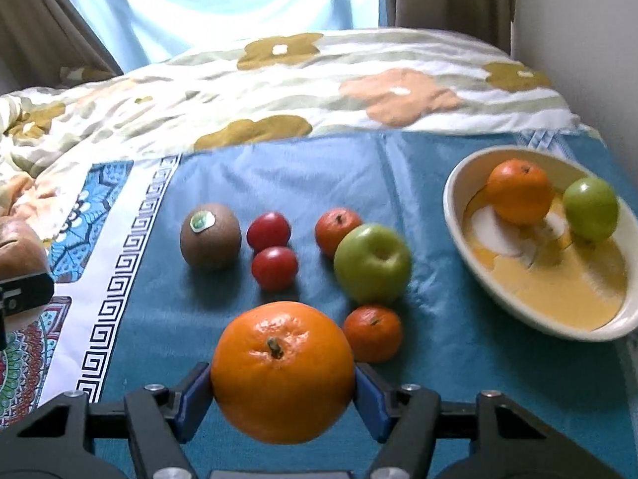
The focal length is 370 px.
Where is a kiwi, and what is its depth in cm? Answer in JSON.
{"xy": [210, 240], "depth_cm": 26.9}
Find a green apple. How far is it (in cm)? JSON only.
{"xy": [373, 262], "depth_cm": 21.8}
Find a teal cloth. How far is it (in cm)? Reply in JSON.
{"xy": [310, 185], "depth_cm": 33.5}
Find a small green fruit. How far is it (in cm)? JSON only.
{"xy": [591, 214], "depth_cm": 21.4}
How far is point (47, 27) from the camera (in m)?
1.084
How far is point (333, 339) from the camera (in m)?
0.121
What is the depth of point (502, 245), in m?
0.253
